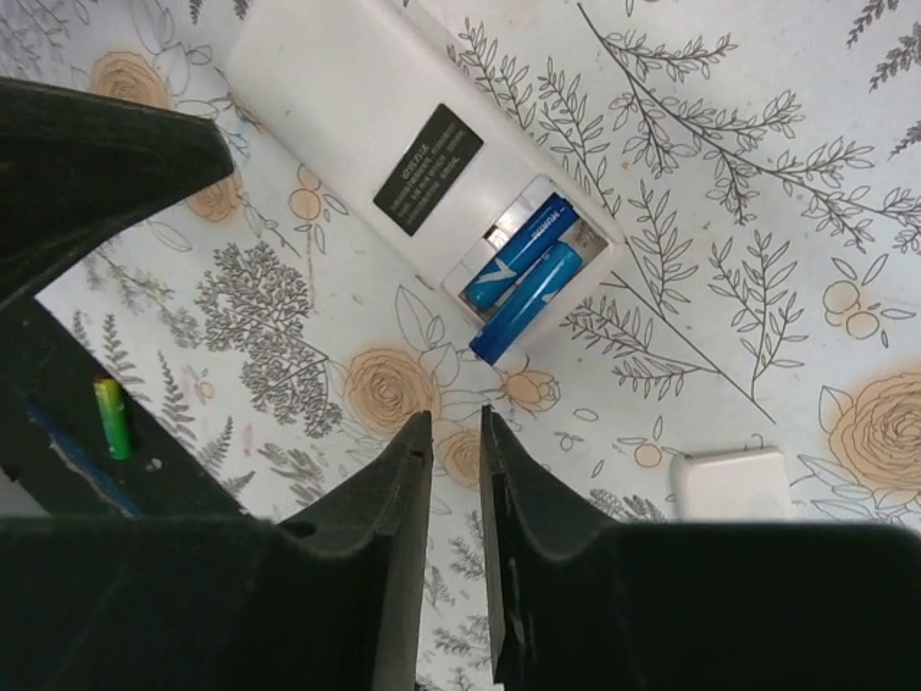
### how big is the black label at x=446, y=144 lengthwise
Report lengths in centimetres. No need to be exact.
4 centimetres or so.

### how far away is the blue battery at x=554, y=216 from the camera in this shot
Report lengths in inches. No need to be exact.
6 inches or so.

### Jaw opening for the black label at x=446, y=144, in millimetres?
I'd put it at 16 millimetres.

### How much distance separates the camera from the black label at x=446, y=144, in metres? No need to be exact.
The depth is 0.16 metres.

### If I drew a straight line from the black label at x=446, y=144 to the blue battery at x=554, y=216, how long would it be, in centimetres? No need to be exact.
The distance is about 4 centimetres.

